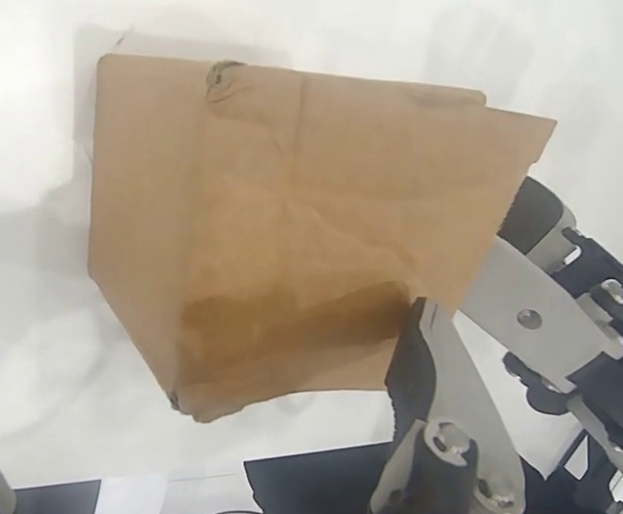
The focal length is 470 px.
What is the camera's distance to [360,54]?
20.5 cm

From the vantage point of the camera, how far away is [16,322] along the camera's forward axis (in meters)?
0.152

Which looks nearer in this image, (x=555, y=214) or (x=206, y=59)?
(x=206, y=59)

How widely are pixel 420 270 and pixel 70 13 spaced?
0.125m

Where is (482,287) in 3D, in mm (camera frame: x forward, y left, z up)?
(146, -47, -9)

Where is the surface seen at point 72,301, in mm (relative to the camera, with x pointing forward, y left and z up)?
(164, 89, -17)

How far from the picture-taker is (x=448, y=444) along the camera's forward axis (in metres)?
0.087

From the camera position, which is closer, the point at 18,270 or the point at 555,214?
the point at 18,270

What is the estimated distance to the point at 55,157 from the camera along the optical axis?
0.142 metres

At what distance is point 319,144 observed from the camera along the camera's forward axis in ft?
0.336

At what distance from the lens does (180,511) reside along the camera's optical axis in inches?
51.73

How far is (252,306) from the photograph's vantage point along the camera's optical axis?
10.7 centimetres

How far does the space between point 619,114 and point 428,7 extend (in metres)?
0.200

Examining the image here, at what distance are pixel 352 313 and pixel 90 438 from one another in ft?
0.476

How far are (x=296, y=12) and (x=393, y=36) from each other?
50mm

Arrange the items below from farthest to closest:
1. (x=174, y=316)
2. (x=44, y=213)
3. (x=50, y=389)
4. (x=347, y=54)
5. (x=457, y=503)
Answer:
(x=347, y=54), (x=50, y=389), (x=44, y=213), (x=174, y=316), (x=457, y=503)

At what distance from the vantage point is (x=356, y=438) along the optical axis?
32.3 cm

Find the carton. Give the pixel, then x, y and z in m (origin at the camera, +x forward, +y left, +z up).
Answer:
(295, 215), at (0.104, 0.004, 0.009)
